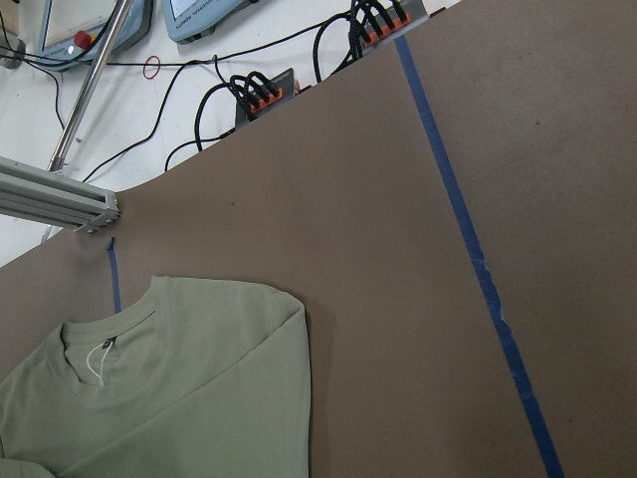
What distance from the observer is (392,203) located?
401mm

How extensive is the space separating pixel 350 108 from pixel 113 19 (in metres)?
0.53

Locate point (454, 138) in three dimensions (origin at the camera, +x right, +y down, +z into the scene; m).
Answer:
(0.113, -0.082, 0.385)

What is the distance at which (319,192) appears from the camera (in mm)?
439

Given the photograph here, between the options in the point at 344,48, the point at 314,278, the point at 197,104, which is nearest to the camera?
the point at 314,278

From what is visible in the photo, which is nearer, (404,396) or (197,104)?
(404,396)

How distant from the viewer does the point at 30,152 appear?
0.90 m

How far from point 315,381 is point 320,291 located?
8.0 centimetres

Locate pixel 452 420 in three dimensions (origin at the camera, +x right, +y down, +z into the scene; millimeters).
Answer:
(99, 137, 345)

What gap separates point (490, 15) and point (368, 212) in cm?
19.5

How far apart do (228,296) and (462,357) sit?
23.4 cm

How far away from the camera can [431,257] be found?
0.38m

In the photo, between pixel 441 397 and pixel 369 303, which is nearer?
pixel 441 397

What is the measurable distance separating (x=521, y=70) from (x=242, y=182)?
28.1 cm

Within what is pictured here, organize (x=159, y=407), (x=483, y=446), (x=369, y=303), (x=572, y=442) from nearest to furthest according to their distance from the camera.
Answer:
(x=572, y=442)
(x=483, y=446)
(x=369, y=303)
(x=159, y=407)

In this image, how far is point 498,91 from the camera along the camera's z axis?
1.230 feet

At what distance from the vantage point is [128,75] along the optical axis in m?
0.79

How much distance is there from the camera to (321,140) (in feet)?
1.47

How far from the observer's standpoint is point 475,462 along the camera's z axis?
332 millimetres

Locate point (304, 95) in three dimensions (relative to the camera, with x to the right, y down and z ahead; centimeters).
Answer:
(-1.6, -14.5, 46.9)

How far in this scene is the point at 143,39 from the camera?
2.588ft

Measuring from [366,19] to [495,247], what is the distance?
12.08 inches

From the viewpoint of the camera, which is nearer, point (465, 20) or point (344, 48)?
point (465, 20)
